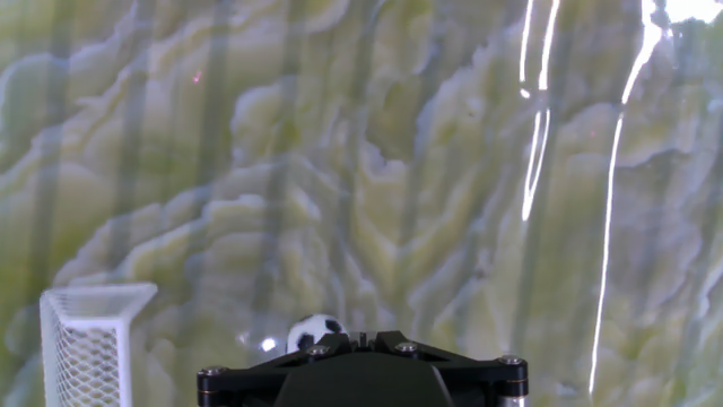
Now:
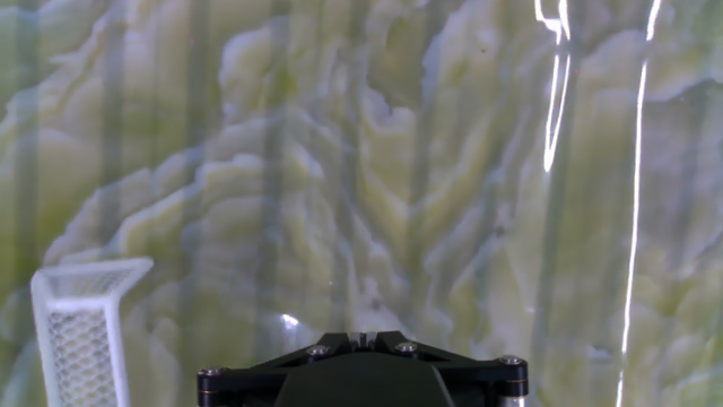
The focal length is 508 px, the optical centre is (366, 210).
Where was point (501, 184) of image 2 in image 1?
[481, 233]
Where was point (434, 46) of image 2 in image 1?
[427, 106]
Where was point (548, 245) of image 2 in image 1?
[522, 291]
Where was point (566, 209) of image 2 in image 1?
[540, 258]
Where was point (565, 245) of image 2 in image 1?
[538, 291]
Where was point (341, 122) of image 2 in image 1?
[339, 170]
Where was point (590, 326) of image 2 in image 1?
[558, 367]
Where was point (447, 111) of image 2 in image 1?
[436, 164]
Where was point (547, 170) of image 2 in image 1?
[524, 221]
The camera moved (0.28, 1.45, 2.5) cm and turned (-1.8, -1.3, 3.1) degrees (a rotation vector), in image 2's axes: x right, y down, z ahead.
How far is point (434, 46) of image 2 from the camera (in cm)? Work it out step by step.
In image 1: (427, 106)
Lens distortion: small
Without the rotation = (427, 106) rotated by (1.8, 1.3, -3.1) degrees = (433, 85)
Shift in y = 85 - 46 = 39 px
Pixels from centre = 85 - 210 = -125 px
Depth = (focal length · move down - pixels from centre · move ahead) / shift = (508 · 1.45 - (-125) · 2.5) / 39 = (736.6 - (-312.5)) / 39 = 1049.1 / 39 = 26.9 cm
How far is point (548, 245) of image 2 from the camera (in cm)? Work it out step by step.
In image 1: (522, 291)
Lens distortion: small
Without the rotation = (522, 291) rotated by (1.8, 1.3, -3.1) degrees = (538, 266)
Shift in y = 266 - 245 = 21 px
Pixels from centre = 266 - 210 = 56 px
Depth = (focal length · move down - pixels from centre · move ahead) / shift = (508 · 1.45 - 56 · 2.5) / 21 = (736.6 - 140) / 21 = 596.6 / 21 = 28.4 cm
